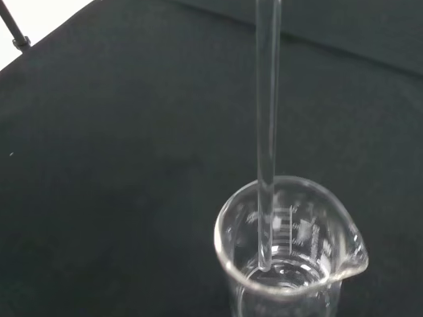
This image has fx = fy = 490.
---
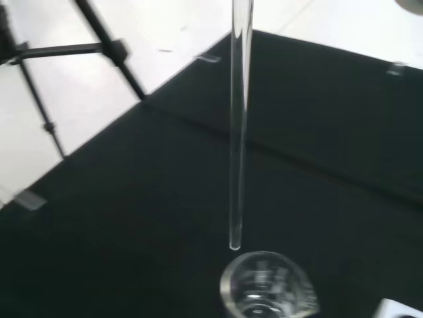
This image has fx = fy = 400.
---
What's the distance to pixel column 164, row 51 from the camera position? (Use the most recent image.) About 2399 mm
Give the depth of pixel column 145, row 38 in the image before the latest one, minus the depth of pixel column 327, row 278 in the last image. 82 mm
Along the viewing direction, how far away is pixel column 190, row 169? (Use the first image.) About 401 mm
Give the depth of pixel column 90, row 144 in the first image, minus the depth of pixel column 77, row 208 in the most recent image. -96 mm
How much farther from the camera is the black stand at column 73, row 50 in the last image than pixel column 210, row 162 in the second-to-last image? 285 mm
